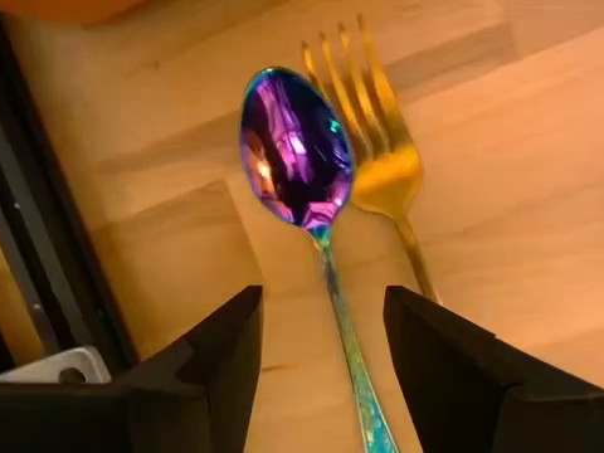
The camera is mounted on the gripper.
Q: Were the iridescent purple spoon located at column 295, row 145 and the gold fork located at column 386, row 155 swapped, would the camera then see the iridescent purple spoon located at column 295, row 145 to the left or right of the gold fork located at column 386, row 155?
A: right
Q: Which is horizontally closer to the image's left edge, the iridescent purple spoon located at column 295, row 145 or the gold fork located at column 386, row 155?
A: the iridescent purple spoon
